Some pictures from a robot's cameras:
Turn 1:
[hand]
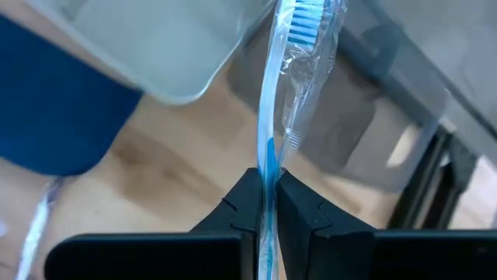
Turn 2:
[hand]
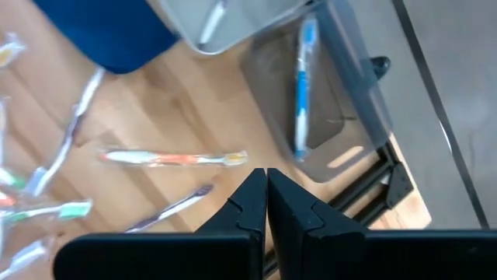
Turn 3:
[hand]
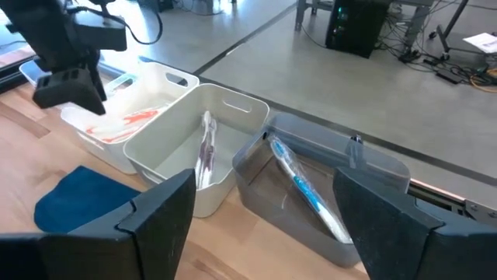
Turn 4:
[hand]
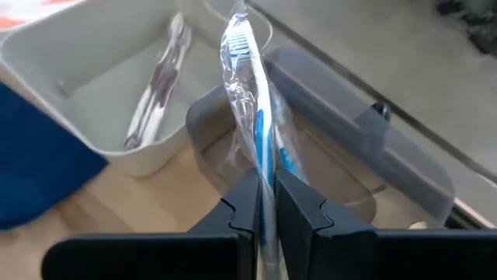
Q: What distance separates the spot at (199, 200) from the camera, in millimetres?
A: approximately 240 mm
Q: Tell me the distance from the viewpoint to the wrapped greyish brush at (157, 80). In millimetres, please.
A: approximately 266 mm
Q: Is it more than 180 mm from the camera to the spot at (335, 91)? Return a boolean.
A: true
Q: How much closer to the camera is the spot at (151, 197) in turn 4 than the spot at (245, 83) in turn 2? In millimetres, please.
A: 118 mm
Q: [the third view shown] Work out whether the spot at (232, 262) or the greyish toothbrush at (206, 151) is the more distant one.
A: the greyish toothbrush at (206, 151)
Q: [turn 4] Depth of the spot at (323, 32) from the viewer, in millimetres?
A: approximately 1720 mm
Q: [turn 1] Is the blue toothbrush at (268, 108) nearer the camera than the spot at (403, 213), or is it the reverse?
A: the blue toothbrush at (268, 108)
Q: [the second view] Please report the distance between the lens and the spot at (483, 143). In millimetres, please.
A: approximately 1813 mm
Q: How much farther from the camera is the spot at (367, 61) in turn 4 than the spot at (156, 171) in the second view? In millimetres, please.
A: 1346 mm
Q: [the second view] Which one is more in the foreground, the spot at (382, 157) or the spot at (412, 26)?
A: the spot at (382, 157)
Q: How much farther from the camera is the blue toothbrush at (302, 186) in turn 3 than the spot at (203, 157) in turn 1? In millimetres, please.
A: 102 mm
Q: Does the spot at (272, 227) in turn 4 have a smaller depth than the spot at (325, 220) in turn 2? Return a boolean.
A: false
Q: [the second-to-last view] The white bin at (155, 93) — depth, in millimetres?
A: approximately 525 mm
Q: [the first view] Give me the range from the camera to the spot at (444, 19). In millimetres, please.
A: approximately 379 mm
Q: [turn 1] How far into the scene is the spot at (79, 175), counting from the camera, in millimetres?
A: approximately 216 mm
